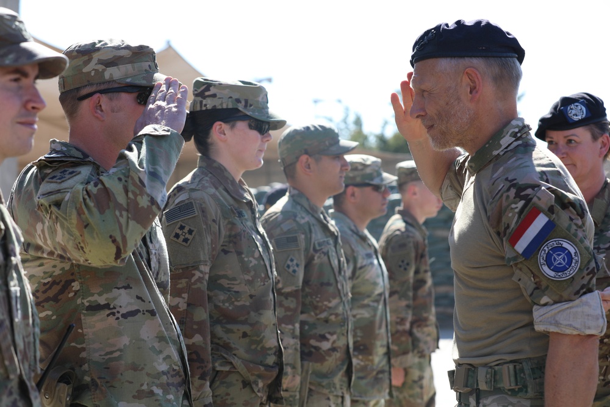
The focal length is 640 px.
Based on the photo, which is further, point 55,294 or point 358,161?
point 358,161

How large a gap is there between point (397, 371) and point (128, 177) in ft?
16.1

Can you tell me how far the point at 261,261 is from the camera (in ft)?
11.6

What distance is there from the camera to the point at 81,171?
2352mm

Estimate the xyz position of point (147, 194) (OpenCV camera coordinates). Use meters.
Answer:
(-0.54, -0.03, 2.22)

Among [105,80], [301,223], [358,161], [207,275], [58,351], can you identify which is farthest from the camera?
[358,161]

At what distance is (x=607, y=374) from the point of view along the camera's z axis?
3186 millimetres

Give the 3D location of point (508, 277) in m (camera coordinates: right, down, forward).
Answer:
(0.76, 0.27, 2.39)

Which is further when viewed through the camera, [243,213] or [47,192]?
[243,213]

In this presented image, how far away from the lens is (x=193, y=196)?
348 cm

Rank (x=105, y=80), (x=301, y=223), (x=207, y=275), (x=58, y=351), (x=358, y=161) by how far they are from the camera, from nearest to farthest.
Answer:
1. (x=58, y=351)
2. (x=105, y=80)
3. (x=207, y=275)
4. (x=301, y=223)
5. (x=358, y=161)

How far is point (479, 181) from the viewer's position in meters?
2.58

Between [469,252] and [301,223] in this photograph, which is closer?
[469,252]

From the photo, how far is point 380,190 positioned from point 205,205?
10.9 feet

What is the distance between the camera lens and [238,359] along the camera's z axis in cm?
339

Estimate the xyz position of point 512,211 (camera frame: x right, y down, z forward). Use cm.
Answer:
(74, 3, 229)

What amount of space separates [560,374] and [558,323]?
0.18m

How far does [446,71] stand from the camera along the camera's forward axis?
266cm

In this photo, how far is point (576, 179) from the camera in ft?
12.1

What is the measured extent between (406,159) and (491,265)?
44.7 feet

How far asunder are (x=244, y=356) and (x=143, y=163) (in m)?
1.52

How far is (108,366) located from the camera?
89.8 inches

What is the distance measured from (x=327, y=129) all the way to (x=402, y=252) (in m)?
1.82
